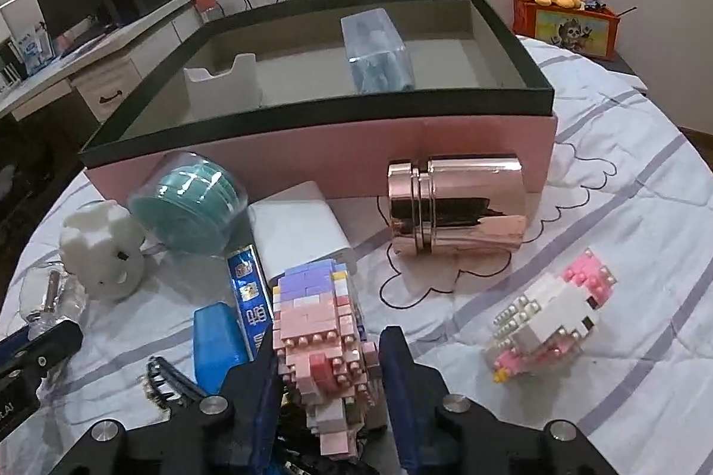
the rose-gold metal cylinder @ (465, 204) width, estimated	0.038 m
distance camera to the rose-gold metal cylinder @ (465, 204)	0.132 m
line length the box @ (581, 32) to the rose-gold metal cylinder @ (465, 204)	1.119 m
